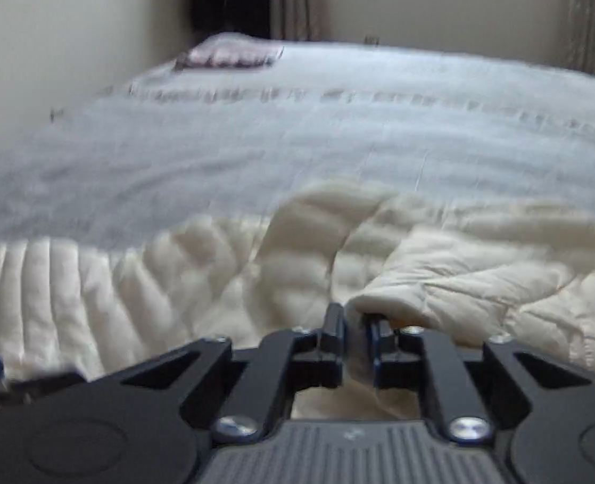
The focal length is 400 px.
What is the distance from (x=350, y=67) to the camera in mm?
948

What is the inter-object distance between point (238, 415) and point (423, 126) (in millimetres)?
604

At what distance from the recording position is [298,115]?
650mm

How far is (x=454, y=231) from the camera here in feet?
0.890

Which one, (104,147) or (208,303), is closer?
(208,303)

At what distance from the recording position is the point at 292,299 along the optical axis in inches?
10.36

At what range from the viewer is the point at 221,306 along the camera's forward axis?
11.08 inches

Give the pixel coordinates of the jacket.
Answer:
[453, 280]

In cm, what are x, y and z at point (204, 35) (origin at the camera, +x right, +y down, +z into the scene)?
(-59.4, -121.3, 209.8)

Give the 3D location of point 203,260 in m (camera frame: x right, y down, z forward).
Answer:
(-0.072, 0.014, 0.298)

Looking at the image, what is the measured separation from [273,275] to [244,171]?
23.5 centimetres

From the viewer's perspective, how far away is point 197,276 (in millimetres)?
288

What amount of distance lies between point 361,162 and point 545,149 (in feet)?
0.995

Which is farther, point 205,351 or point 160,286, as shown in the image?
point 160,286

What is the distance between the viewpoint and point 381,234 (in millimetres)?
283

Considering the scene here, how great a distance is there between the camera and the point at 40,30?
118.3 cm

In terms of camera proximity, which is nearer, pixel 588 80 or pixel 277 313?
pixel 277 313

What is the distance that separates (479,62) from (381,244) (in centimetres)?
110.3
